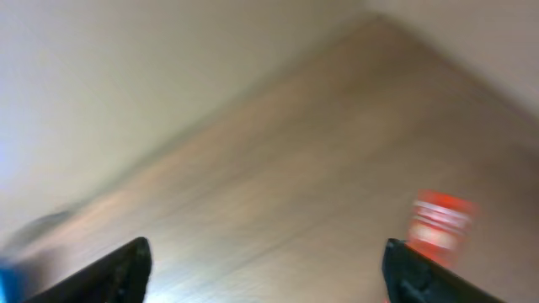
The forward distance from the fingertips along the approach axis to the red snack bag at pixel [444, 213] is 167 millimetres.
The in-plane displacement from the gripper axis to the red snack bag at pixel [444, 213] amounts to 190 millimetres right and 111 millimetres down.
